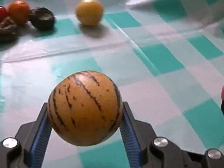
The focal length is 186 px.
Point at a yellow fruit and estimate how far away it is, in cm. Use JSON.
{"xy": [89, 12], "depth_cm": 27.4}
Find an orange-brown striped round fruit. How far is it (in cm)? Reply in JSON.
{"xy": [84, 108], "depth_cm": 9.2}
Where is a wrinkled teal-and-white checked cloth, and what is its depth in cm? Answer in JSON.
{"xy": [147, 51], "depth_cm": 25.3}
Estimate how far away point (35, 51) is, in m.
0.239
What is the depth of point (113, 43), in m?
0.262
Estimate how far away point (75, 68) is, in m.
0.218
